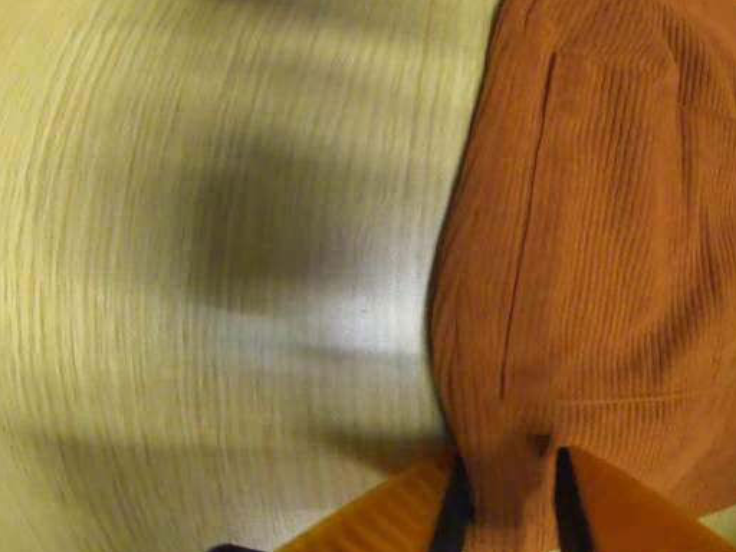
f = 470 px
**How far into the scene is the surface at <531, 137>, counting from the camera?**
13.2 cm

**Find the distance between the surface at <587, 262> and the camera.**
13.1 cm

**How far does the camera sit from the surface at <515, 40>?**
13.4 cm

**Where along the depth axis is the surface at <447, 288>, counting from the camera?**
13.2 cm

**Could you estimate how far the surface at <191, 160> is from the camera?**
13.2 cm

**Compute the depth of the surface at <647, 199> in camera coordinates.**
13.1 cm

